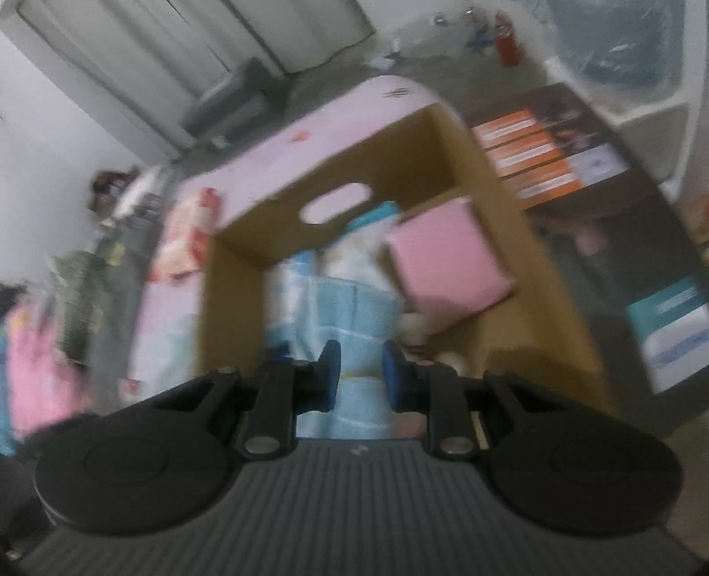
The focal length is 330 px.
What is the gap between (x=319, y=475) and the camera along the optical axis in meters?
0.050

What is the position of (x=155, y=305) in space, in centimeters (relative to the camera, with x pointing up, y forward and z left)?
(-6.0, 56.4, 40.9)

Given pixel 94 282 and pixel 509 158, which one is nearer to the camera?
pixel 509 158

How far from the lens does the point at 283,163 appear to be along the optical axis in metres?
0.584

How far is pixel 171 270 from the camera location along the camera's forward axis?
0.548 m

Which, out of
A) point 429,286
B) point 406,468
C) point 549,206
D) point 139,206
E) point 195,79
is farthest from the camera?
point 195,79

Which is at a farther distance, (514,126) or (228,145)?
(228,145)

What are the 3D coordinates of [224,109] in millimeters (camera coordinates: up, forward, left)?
(941, 1593, 776)

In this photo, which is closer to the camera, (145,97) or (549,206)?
(549,206)

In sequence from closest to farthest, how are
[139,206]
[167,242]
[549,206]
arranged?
[549,206]
[167,242]
[139,206]

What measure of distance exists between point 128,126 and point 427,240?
3012 mm

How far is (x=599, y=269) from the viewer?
30.2cm

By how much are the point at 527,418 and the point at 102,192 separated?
3.426 meters

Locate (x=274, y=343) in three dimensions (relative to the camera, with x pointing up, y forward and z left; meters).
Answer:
(-0.076, 0.356, 0.098)

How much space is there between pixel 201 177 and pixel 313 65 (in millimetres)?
1713

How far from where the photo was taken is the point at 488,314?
0.271 meters

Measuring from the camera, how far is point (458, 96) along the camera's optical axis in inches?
45.85

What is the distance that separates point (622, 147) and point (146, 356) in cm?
85.2

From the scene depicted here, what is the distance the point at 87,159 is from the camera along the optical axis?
7.021 feet

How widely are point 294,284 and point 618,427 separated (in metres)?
0.356

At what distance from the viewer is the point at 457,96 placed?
1168 mm

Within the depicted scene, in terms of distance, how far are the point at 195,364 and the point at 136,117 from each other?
2.994 metres

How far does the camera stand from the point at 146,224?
25.78 inches
